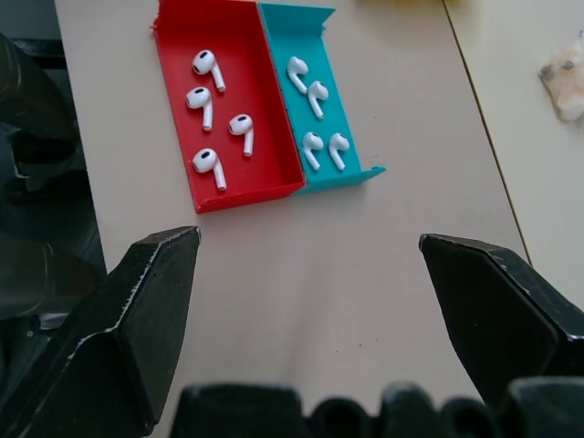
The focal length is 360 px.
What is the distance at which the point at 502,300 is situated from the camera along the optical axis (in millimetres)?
69

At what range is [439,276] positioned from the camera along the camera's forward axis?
9.4 centimetres

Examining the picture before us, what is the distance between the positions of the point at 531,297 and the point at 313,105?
0.254 m

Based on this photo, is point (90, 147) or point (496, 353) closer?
point (496, 353)

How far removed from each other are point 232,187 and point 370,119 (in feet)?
0.475

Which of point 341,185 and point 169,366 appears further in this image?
point 341,185

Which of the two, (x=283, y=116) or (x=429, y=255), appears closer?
(x=429, y=255)

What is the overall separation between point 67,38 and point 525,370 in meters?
0.294

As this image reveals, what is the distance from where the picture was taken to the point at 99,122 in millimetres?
233

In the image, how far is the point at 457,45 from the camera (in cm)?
40.3

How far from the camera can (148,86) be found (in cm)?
25.1

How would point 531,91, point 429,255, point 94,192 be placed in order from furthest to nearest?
point 531,91 → point 94,192 → point 429,255

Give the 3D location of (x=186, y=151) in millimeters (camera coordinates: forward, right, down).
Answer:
(248, -70, -46)

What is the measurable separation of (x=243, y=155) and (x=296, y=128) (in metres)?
0.052

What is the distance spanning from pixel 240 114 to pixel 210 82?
0.032 meters

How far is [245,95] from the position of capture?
0.274 meters

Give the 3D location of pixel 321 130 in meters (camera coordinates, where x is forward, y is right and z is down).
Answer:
(0.294, 0.027, -0.070)

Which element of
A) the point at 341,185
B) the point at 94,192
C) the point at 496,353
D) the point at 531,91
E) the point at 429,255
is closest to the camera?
the point at 496,353

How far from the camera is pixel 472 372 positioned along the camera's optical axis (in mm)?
81

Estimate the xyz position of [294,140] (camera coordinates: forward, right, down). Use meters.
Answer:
(0.252, 0.004, -0.054)

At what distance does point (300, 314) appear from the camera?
0.250m

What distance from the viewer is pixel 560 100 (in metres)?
0.433

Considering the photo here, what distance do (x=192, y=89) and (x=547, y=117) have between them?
0.418 m
